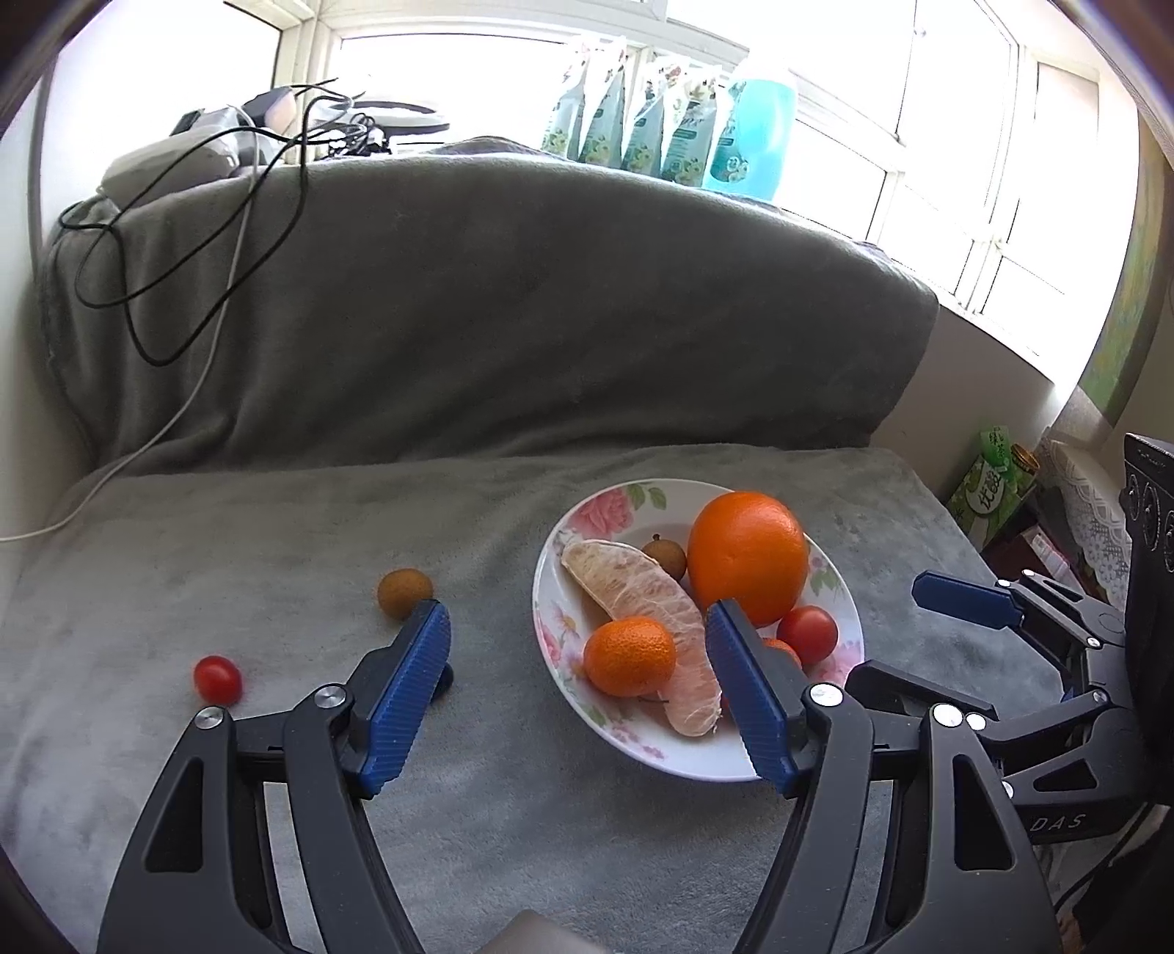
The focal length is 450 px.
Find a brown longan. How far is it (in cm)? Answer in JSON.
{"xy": [665, 556], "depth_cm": 23.1}
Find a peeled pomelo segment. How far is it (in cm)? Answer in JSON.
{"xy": [646, 595], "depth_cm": 21.0}
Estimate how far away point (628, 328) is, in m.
0.30
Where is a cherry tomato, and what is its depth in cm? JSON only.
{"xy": [218, 679], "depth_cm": 14.2}
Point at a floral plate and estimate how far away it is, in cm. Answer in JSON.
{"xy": [564, 634], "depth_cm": 19.2}
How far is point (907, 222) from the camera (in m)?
1.03
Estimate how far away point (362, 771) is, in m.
0.06
